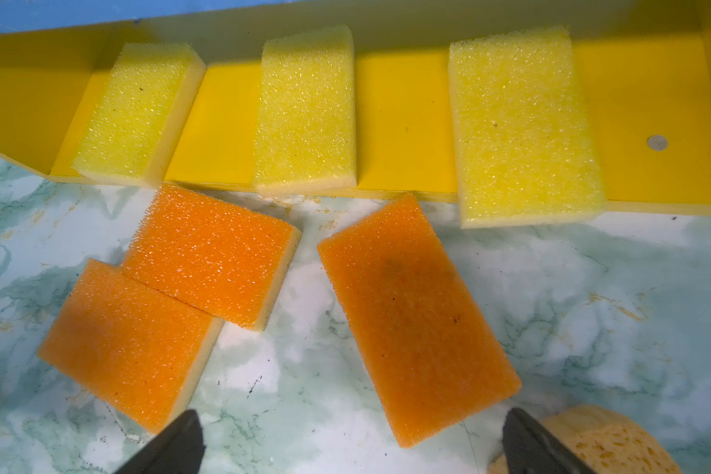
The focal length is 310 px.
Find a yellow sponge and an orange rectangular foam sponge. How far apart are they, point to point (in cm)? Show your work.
Yellow sponge: at (528, 174), depth ≈ 17.2 cm
Orange rectangular foam sponge: at (439, 368), depth ≈ 16.4 cm
Gap in the image plane ≈ 11.0 cm
Depth gap = 17.2 − 16.4 = 0.8 cm
Straight-line distance = √(gap in the image plane² + depth gap²) = √(11.0² + 0.8²) = 11.0 cm
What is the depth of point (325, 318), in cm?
20.5
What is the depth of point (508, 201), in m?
0.171
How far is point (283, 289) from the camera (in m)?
0.217
